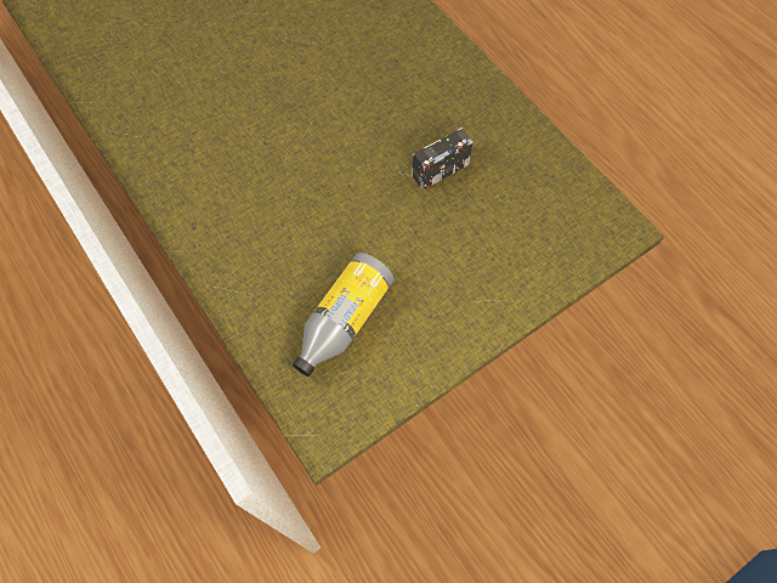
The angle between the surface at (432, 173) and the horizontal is 90 degrees.
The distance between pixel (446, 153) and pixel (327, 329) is 34.8 centimeters.
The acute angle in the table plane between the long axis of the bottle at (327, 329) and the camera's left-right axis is 57 degrees.
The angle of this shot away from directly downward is 24 degrees.
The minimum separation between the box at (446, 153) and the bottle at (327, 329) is 17.6 centimeters.
